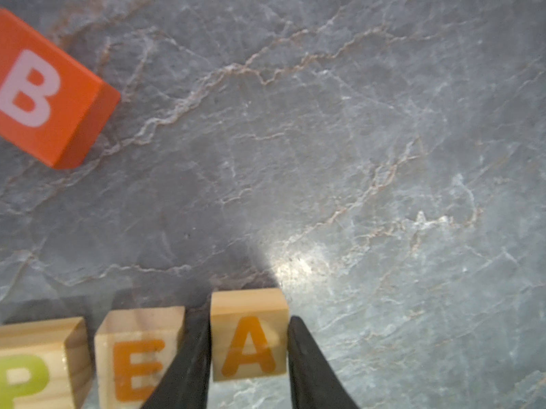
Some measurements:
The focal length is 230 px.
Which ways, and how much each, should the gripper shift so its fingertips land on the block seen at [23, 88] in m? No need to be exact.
0.06 metres left, 0.09 metres up and 0.01 metres forward
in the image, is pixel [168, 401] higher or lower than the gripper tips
lower
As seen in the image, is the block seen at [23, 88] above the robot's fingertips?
yes
